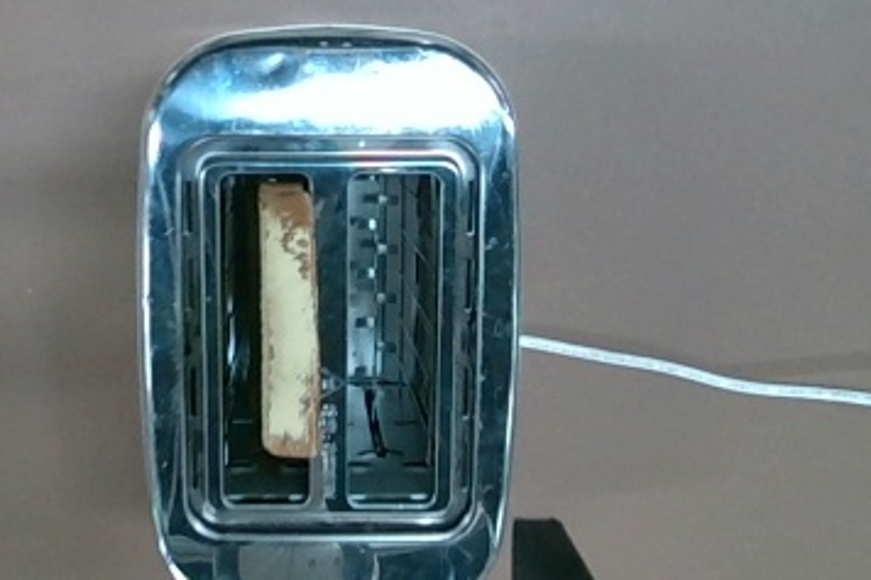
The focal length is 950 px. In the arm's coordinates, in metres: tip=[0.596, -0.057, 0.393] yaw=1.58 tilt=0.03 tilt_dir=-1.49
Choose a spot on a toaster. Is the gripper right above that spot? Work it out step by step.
Toaster: at (329, 314)
Where the gripper would land: (276, 294)
Gap right in the image ~ 0.020 m
Gap up in the image ~ -0.015 m
Image right, in the arm's axes = (cos(yaw), sin(yaw)) = (cos(1.58), sin(1.58)) = (-0.009, 1.000)
Image up, in the arm's axes = (-sin(yaw), cos(yaw)) = (-1.000, -0.009)
Move = gap right * image right + gap up * image up = 0.020 * (-0.009, 1.000) + (-0.015) * (-1.000, -0.009) = (0.015, 0.020) m
Goal = tip + move = (0.596, -0.057) + (0.015, 0.020) = (0.611, -0.037) m
Length of the move = sqrt(0.015**2 + 0.020**2) = 0.025 m
Lined up (within 0.02 m)? 0.025 >= 0.02, so no
